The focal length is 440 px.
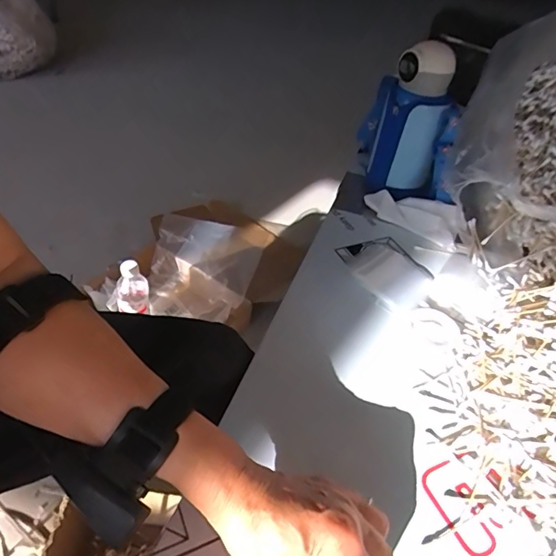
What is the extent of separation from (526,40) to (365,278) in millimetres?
336

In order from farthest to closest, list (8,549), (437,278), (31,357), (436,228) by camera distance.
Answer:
(8,549) > (436,228) > (437,278) > (31,357)

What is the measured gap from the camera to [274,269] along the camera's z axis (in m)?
1.127

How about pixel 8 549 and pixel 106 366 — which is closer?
pixel 106 366

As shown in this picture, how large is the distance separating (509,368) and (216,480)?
317 millimetres

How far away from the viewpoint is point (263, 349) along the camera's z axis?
0.462m

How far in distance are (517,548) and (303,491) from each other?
18.4cm

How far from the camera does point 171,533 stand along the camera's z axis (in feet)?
1.068

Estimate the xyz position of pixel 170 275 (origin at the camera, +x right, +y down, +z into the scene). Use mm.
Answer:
(-264, -5, 1097)

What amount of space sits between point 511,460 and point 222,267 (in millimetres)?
786

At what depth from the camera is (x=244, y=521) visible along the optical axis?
26.6 centimetres

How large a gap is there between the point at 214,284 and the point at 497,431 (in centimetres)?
76.1

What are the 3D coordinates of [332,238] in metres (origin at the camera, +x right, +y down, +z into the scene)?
(0.074, -0.053, 0.599)

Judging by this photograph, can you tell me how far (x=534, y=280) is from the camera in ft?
1.835

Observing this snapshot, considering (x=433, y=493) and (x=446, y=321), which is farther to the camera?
(x=446, y=321)

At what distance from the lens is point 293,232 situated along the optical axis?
4.451 ft

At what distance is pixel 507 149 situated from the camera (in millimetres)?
525

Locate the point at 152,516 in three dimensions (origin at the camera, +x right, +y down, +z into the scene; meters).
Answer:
(-0.188, 0.357, 0.666)

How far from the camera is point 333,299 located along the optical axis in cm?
50.4

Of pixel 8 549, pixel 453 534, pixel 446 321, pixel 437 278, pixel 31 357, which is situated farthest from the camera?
pixel 8 549

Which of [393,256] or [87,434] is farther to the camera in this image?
[393,256]

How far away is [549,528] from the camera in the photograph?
1.122 feet

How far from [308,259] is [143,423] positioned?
324 mm
